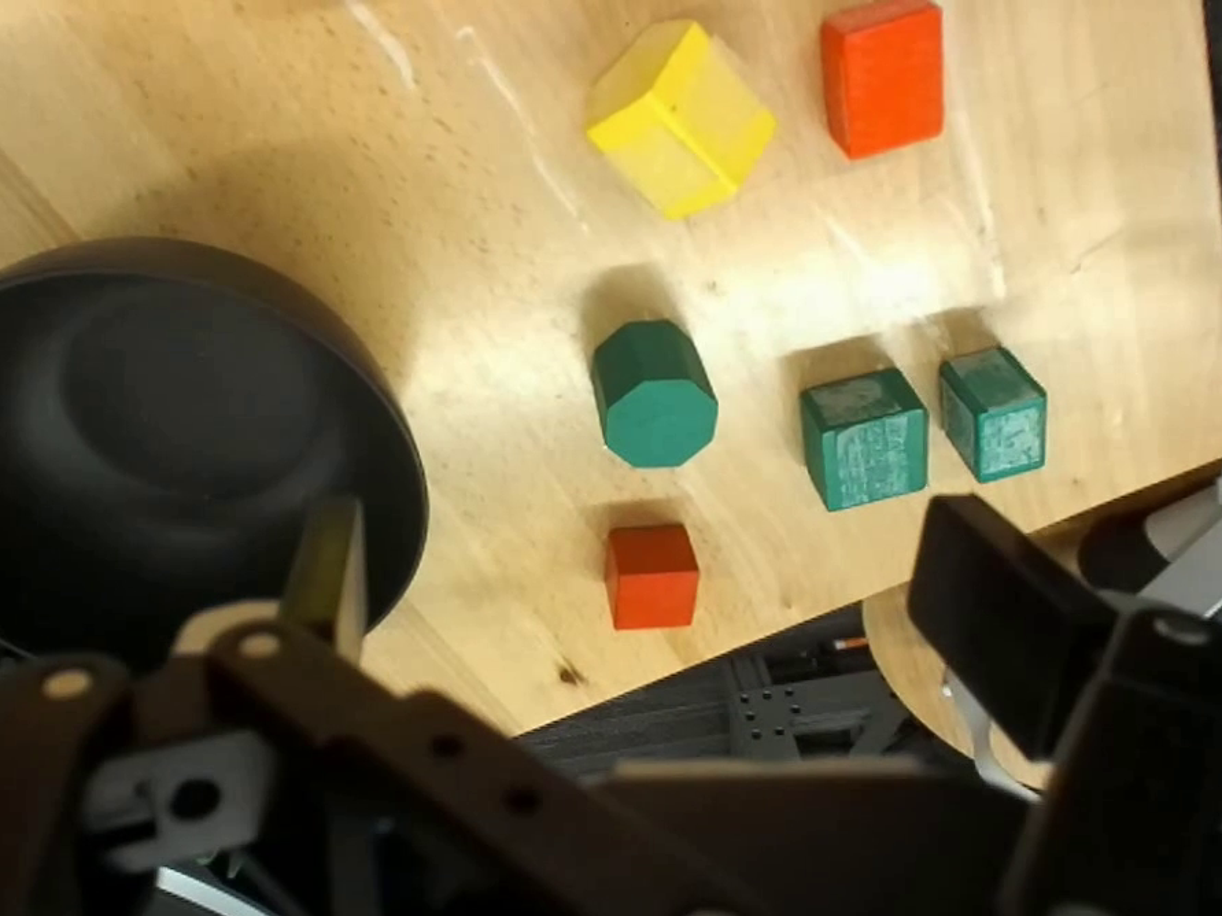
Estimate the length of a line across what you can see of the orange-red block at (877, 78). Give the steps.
True size ≈ 3.4 cm
Opposite edges: (825, 80), (942, 77)
Size in pixels = √((942 - 825)² + (80 - 77)²) = 117 px
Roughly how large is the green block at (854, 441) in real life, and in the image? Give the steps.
True size ≈ 4.5 cm
Opposite edges: (805, 453), (927, 424)
Size in pixels = √((927 - 805)² + (453 - 424)²) = 125 px
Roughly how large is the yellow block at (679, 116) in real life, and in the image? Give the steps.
True size ≈ 5.2 cm
Opposite edges: (621, 58), (744, 180)
Size in pixels = √((744 - 621)² + (180 - 58)²) = 173 px
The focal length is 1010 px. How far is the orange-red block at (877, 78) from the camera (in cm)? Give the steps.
Depth = focal length · true size / size in pixels = 1010 · 3.4 / 117 = 29.4 cm
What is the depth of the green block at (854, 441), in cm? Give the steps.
Depth = focal length · true size / size in pixels = 1010 · 4.5 / 125 = 36.4 cm
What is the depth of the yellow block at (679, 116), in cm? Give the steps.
Depth = focal length · true size / size in pixels = 1010 · 5.2 / 173 = 30.4 cm
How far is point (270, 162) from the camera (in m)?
0.320
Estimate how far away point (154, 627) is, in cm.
37.3
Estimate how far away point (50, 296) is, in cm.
32.6
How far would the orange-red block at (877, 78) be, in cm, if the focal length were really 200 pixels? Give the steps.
Depth = focal length · true size / size in pixels = 200 · 3.4 / 117 = 5.8 cm
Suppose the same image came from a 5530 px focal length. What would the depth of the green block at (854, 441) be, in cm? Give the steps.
Depth = focal length · true size / size in pixels = 5530 · 4.5 / 125 = 199.1 cm
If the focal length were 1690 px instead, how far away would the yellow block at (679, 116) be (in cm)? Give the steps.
Depth = focal length · true size / size in pixels = 1690 · 5.2 / 173 = 50.8 cm
